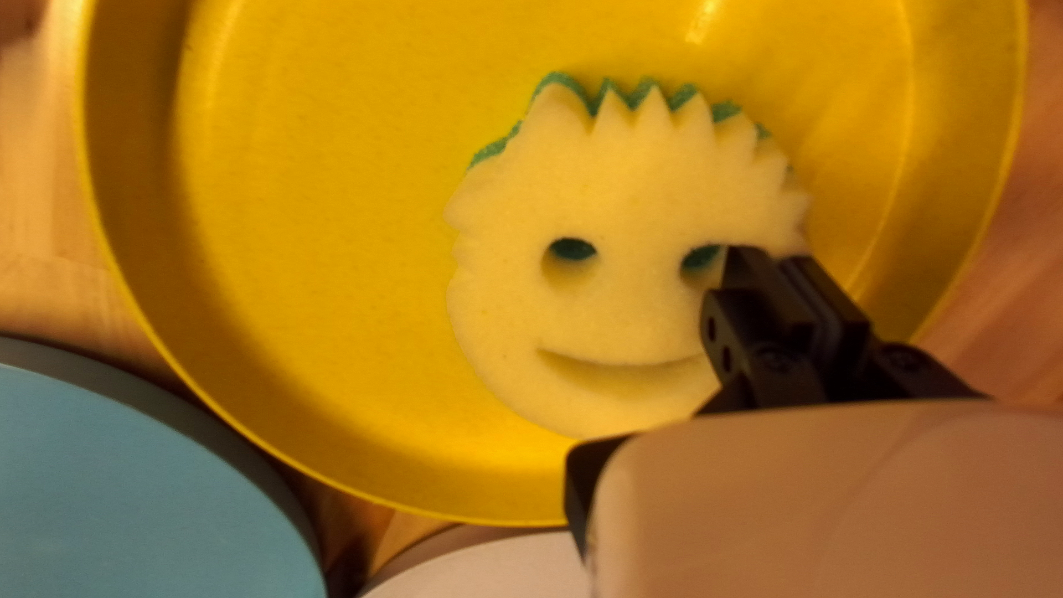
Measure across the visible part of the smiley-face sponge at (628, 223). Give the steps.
Actual size ≈ 9.5 cm
Endpoints: (507, 406), (708, 103)
Apparent size = √((708 − 507)² + (406 − 103)²) = 364 px
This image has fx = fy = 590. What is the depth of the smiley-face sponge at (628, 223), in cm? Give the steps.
Distance from the camera = focal length × actual size / apparent size = 590 × 9.5 / 364 = 15.4 cm
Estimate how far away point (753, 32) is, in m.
0.16
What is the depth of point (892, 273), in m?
0.19
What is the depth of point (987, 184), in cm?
16.2
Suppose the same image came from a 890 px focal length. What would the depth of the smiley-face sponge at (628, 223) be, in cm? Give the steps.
Distance from the camera = focal length × actual size / apparent size = 890 × 9.5 / 364 = 23.2 cm
